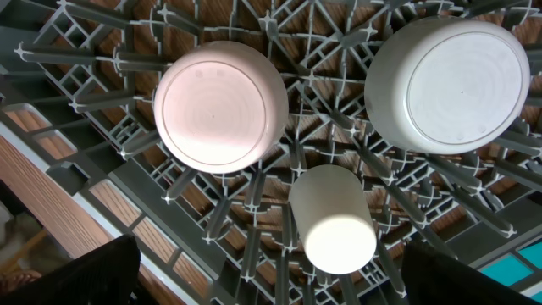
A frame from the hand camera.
**Checking: how far is the white cup at pixel column 330, row 208 from my camera right now?
1: 0.345 m
2: 0.550 m
3: 0.216 m
4: 0.136 m**
3

**Looking down from my wrist, is the white cup at pixel column 330, row 208 off to my left?
1: Yes
2: No**
2

